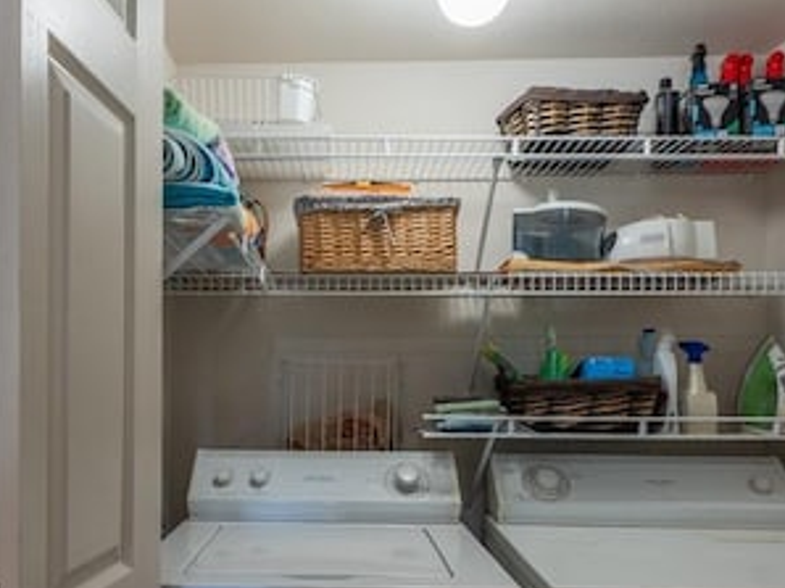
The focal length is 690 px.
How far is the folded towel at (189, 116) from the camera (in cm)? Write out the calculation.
Edge pixels: (163, 90), (221, 140)
Actual size ≈ 15.4 cm
Size in pixels = √((221 − 163)² + (140 − 90)²) = 77 px
Depth = focal length × actual size / size in pixels = 690 × 15.4 / 77 = 138.0 cm
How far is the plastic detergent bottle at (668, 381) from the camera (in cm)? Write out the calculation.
Edge pixels: (663, 330), (668, 432)
Actual size ≈ 28.6 cm
Size in pixels = √((668 − 663)² + (432 − 330)²) = 102 px
Depth = focal length × actual size / size in pixels = 690 × 28.6 / 102 = 193.5 cm
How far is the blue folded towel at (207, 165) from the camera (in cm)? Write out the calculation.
Edge pixels: (162, 194), (242, 194)
Actual size ≈ 16.0 cm
Size in pixels = 242 − 162 = 80 px
Depth = focal length × actual size / size in pixels = 690 × 16.0 / 80 = 138.0 cm
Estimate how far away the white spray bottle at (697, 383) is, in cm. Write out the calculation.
Edge pixels: (697, 340), (701, 435)
Actual size ≈ 26.8 cm
Size in pixels = √((701 − 697)² + (435 − 340)²) = 95 px
Depth = focal length × actual size / size in pixels = 690 × 26.8 / 95 = 194.7 cm
